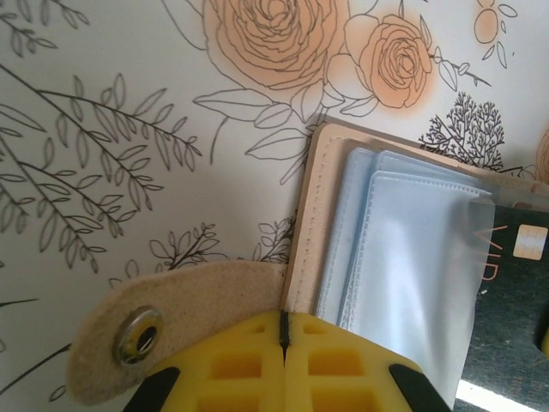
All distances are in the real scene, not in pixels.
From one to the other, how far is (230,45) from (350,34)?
0.116 ft

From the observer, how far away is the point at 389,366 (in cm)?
6.3

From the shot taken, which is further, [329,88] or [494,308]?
[494,308]

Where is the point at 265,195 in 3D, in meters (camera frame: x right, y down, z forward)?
(-0.003, -0.003, 0.089)

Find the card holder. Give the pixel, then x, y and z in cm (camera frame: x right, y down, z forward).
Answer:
(304, 215), at (0.7, 0.2, 9.3)

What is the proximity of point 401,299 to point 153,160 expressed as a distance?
0.287ft

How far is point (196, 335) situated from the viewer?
86mm

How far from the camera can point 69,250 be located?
2.79 inches

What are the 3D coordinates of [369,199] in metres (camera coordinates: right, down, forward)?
(0.027, -0.002, 0.098)

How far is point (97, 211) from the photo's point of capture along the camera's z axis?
0.072 m

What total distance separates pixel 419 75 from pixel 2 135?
110 mm

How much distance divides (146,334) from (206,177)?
0.040 metres

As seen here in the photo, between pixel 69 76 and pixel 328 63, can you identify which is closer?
pixel 69 76

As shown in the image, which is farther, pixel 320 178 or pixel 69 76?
pixel 320 178

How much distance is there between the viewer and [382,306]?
107 mm

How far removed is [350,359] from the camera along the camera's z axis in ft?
0.230

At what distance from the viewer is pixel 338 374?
0.073 metres

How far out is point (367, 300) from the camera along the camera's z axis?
0.105 metres
